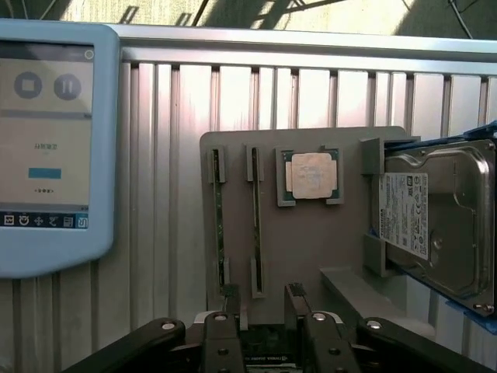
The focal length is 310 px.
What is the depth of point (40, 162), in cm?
27.1
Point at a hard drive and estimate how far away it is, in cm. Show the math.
Location: (437, 186)
Edges: (437, 143), (437, 290)
Span in pixels = 290 - 143 = 147 px
Actual span ~ 10.0 cm
Depth = focal length * actual span / span in pixels = 310 * 10.0 / 147 = 21.1 cm
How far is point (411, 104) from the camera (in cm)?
31.6
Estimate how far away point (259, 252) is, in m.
0.289
